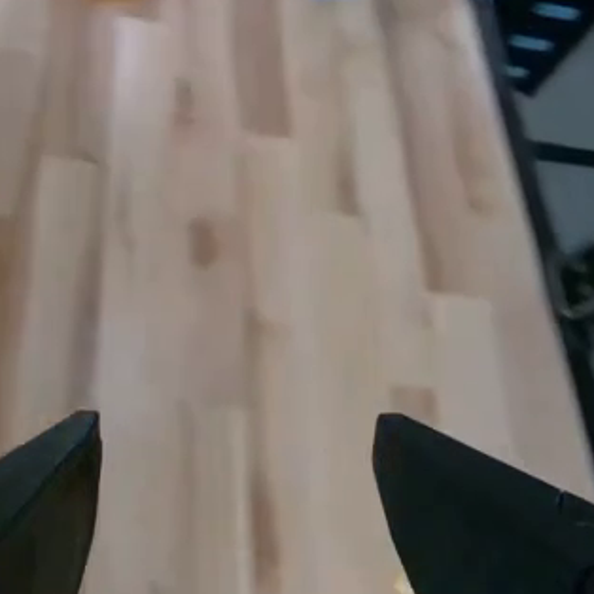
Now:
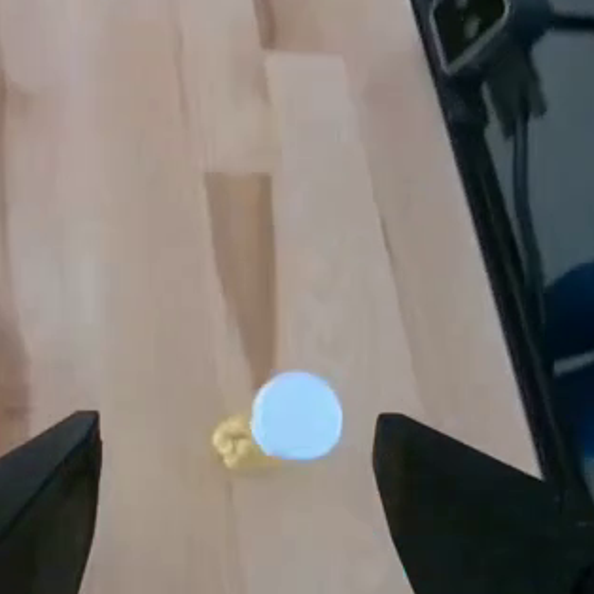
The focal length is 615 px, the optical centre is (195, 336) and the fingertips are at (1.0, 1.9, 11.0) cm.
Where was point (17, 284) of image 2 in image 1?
[270, 462]
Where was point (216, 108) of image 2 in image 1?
[398, 339]
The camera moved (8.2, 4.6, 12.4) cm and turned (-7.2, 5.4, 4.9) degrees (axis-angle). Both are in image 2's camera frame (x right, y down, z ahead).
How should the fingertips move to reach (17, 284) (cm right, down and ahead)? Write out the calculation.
Match in image 1: (270, 462)
Lens distortion: small
Corrected for the turn = (270, 462) rotated by (7.2, -5.4, -4.9) degrees = (218, 378)
Shift in x = 218 − 17 = 201 px
Pixels from centre = 218 − 195 = 23 px
Depth = (focal length × move right − pixels from centre × move ahead) ÷ shift = (615 × 8.2 − 23 × 12.4) ÷ 201 = (5043 − 285.2) ÷ 201 = 4757.8 ÷ 201 = 23.7 cm
Right of the camera = (x − centre x) × depth ÷ focal length = (17 − 195) × 23.7 ÷ 615 = -6.9 cm
Down from the camera = (y − centre y) × depth ÷ focal length = (284 − 336) × 23.7 ÷ 615 = -2.0 cm
From the fingertips = (right, down, depth) − fingertips = (-6.9, -2.0, 23.7) − (1.0, 1.9, 11.0) = (-7.9, -3.9, 12.7) cm
Between the fingers? no
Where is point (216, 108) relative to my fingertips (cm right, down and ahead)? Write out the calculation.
Match in image 1: (398, 339)
Lens distortion: small
Corrected for the turn = (398, 339) rotated by (7.2, -5.4, -4.9) degrees = (333, 248)
Shift in y = 248 − 108 = 140 px
Pixels from centre = 248 − 336 = -88 px
Depth = (focal length × move down − pixels from centre × move ahead) ÷ shift = (615 × 4.6 − (-88) × 12.4) ÷ 140 = (2829 − (-1091.2)) ÷ 140 = 3920.2 ÷ 140 = 28.0 cm
Right of the camera = (x − centre x) × depth ÷ focal length = (216 − 195) × 28.0 ÷ 615 = 1.0 cm
Down from the camera = (y − centre y) × depth ÷ focal length = (108 − 336) × 28.0 ÷ 615 = -10.4 cm
From the fingertips = (right, down, depth) − fingertips = (1.0, -10.4, 28.0) − (1.0, 1.9, 11.0) = (0.0, -12.3, 17.0) cm
Between the fingers? no
